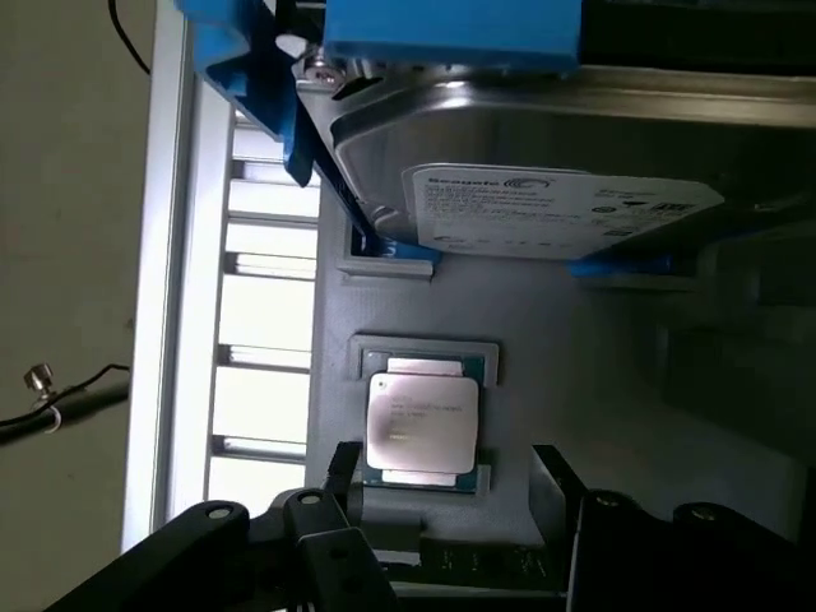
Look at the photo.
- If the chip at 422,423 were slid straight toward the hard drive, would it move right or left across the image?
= right
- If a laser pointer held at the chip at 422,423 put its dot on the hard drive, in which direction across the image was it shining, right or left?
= right
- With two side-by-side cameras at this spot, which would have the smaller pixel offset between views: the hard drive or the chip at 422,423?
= the chip
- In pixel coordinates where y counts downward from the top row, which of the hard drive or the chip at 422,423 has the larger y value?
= the chip
